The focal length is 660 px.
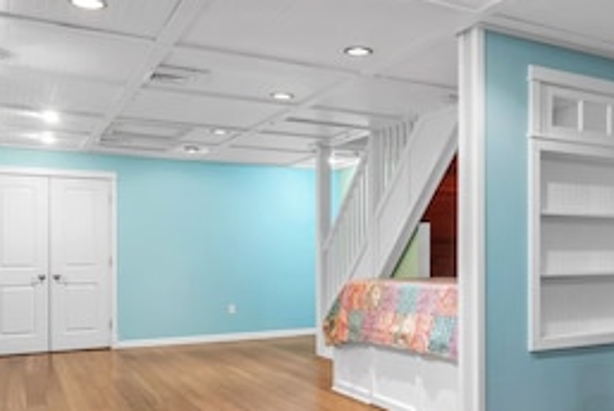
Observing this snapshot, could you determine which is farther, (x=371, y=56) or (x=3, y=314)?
(x=3, y=314)

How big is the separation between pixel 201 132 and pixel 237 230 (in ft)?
8.15

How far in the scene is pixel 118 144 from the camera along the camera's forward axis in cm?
826

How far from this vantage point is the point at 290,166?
31.3 ft

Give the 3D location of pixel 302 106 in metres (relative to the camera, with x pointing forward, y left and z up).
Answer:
(5.80, -0.02, 0.83)

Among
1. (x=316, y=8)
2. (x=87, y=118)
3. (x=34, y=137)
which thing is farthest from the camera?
(x=34, y=137)

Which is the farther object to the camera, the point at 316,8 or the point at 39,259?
the point at 39,259

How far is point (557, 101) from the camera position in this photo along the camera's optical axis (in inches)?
157

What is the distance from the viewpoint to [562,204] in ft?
13.2

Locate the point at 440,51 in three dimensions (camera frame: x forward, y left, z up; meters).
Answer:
(4.10, -0.86, 0.97)

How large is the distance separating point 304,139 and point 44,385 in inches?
133

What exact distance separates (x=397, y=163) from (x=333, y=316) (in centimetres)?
154

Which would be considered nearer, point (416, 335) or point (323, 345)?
point (416, 335)

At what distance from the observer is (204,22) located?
3.83 m

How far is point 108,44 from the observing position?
14.3ft

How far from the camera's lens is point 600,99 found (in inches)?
156

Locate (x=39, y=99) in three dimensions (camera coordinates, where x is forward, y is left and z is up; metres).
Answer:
(5.95, 2.00, 0.83)

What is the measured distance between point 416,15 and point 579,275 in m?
1.86

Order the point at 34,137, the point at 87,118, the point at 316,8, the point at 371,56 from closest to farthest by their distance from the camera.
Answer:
the point at 316,8, the point at 371,56, the point at 87,118, the point at 34,137

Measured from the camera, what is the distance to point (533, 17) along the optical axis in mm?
3454

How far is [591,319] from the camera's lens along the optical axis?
4.02 m

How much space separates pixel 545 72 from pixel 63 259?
22.1 ft

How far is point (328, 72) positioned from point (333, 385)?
2764 millimetres
